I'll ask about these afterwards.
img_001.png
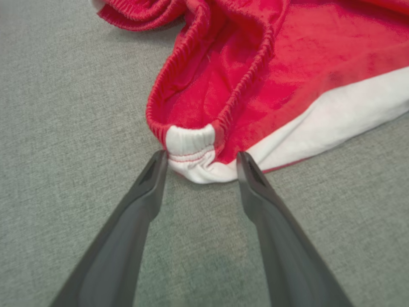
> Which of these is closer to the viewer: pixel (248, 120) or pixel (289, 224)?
pixel (289, 224)
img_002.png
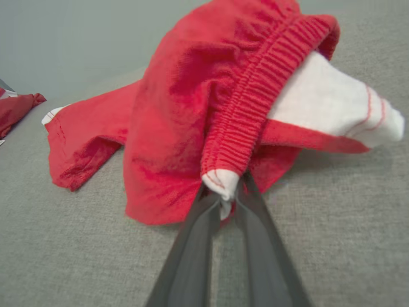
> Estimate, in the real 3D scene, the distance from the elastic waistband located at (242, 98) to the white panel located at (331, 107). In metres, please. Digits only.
0.038
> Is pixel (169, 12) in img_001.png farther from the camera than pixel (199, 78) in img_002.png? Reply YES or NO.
YES
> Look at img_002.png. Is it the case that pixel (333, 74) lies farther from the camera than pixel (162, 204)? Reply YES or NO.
NO
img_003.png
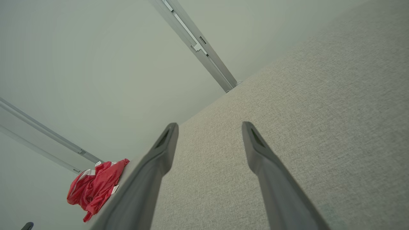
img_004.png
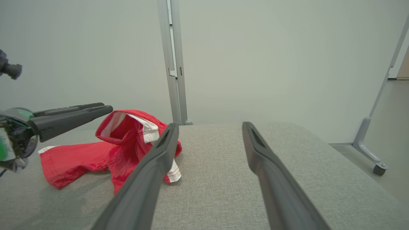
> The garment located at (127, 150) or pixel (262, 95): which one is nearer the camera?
garment located at (127, 150)
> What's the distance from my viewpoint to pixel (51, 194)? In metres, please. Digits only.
0.254
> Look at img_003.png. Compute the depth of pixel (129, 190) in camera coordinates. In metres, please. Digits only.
0.063
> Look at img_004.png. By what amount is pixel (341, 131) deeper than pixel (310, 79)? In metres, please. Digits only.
0.119
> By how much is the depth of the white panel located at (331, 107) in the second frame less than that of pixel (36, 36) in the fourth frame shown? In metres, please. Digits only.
0.533
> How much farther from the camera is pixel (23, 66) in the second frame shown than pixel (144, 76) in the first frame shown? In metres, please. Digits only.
0.625
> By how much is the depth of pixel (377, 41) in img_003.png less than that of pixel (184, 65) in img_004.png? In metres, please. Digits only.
0.470
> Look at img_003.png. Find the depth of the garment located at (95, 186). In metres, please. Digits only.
0.509
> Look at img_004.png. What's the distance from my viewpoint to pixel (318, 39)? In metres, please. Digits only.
0.660
